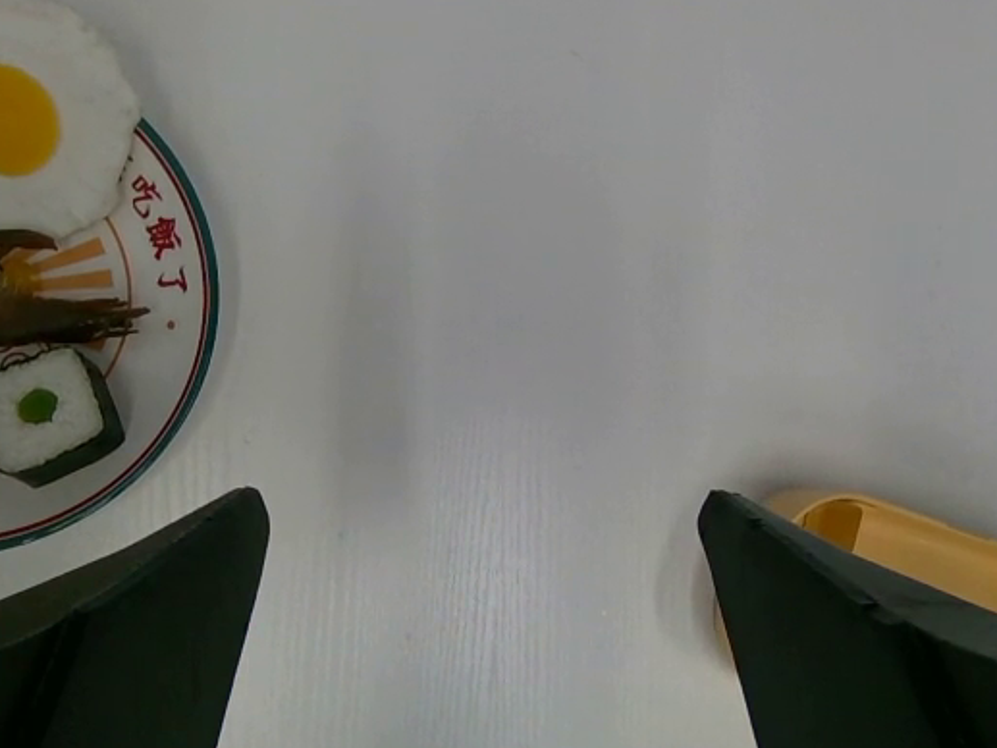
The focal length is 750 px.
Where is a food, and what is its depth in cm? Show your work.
Position in the image: (47, 411)
Opposite edges: (25, 362), (69, 473)
Span in pixels = √((69 - 25)² + (473 - 362)²) = 119 px
Real span ≈ 4.4 cm
Distance = focal length · real span / span in pixels = 750 · 4.4 / 119 = 27.7 cm
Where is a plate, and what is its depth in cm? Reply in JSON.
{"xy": [151, 257], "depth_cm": 30.7}
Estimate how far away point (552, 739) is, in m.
0.346
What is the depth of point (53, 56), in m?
0.282
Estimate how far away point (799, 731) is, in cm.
10.6
